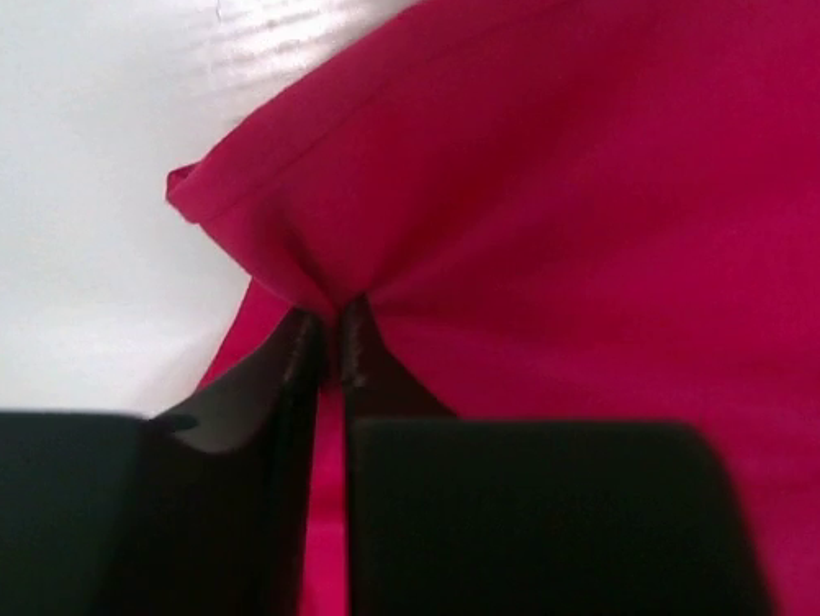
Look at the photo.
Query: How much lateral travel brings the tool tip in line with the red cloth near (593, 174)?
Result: Around 5.1 centimetres right.
